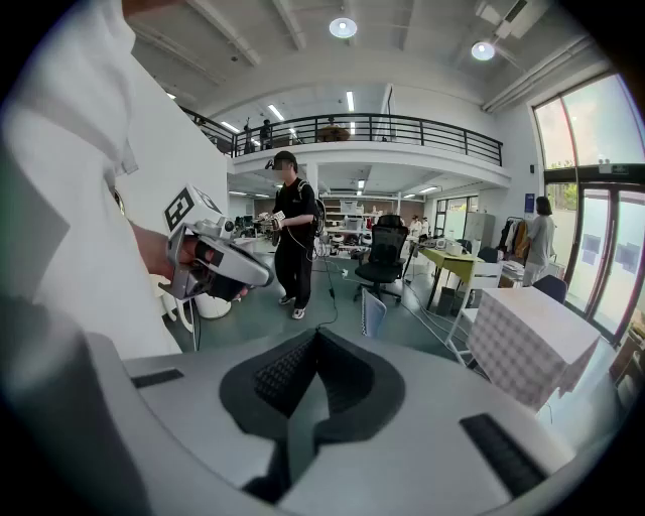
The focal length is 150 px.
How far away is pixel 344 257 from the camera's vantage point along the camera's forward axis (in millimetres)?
4095

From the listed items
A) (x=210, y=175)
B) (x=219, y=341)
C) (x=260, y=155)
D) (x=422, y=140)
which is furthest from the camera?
(x=260, y=155)

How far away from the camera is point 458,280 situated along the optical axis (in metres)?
2.375

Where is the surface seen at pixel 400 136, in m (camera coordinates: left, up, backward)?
(-1.924, 2.871, -2.872)

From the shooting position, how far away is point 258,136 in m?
3.962

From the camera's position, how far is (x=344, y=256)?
415.2 cm

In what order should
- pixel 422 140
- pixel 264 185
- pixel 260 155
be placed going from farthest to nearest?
1. pixel 264 185
2. pixel 260 155
3. pixel 422 140

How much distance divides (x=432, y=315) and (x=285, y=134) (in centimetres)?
520.2

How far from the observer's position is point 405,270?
2706 millimetres

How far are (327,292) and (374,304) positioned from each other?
161.6cm

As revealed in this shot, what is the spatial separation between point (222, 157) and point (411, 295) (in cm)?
369.0

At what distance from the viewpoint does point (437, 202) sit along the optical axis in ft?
15.822

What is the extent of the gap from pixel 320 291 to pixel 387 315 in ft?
3.335

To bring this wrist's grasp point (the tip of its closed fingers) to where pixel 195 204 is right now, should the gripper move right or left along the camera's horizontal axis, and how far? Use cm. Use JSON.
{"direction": "left", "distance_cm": 15.0}

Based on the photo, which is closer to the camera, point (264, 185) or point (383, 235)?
point (383, 235)

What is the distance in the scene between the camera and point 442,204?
4710 millimetres

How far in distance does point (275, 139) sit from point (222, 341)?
16.047 ft

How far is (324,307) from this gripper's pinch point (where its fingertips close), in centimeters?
187.5

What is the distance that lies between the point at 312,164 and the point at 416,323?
3714 mm

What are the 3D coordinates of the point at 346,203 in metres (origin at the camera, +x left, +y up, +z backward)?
(-0.611, 1.266, -3.543)

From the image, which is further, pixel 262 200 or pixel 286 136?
pixel 262 200

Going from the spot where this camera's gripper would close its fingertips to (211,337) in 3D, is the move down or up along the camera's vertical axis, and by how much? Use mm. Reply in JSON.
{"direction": "down", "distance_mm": 774}

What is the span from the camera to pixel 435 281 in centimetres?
161.1

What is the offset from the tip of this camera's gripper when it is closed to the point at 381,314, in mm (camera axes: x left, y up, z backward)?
(-321, -256, -622)

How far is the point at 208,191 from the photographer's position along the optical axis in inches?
67.20

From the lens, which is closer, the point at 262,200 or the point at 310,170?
the point at 310,170

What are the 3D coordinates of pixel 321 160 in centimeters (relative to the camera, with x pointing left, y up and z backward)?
(-2.6, 223.3, -325.1)
